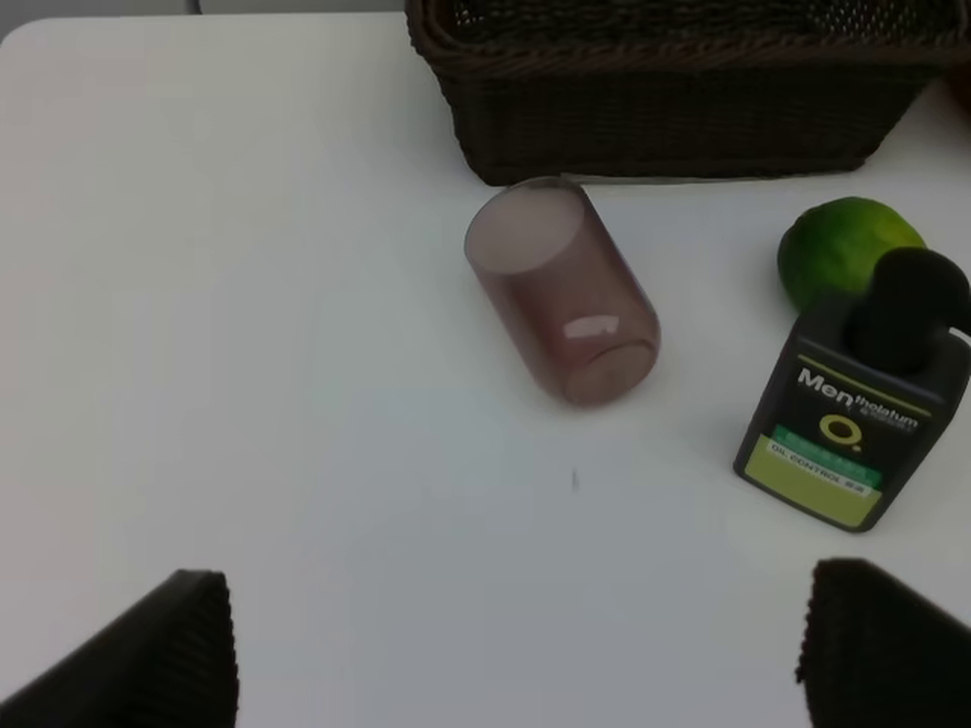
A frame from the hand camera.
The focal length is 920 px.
**Question:** how far is the hand from the cup at the finger tips
a) 14.3 cm
b) 28.8 cm
**Answer:** b

**Question:** If the end effector should aim straight at the dark basket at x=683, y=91, what in-plane move is needed?
a) right: 9.6 cm, then up: 2.2 cm
b) left: 9.6 cm, then down: 2.2 cm
c) left: 9.6 cm, then up: 2.2 cm
d) right: 9.6 cm, then down: 2.2 cm
**Answer:** a

**Question:** In this picture, the dark green bottle is left of the gripper or right?
a) left
b) right
**Answer:** b

